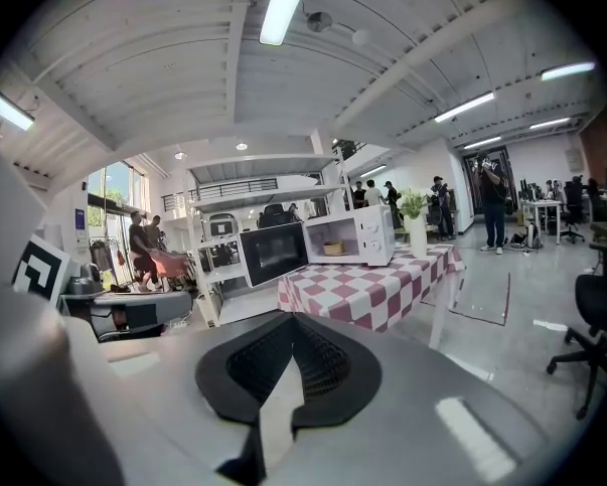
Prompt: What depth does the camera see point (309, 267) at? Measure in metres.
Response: 0.833 metres

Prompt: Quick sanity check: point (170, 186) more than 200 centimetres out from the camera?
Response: yes

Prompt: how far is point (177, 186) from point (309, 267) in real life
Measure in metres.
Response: 6.734 metres

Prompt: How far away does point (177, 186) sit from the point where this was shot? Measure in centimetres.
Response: 470.0 centimetres

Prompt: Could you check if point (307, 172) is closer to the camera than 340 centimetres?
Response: yes

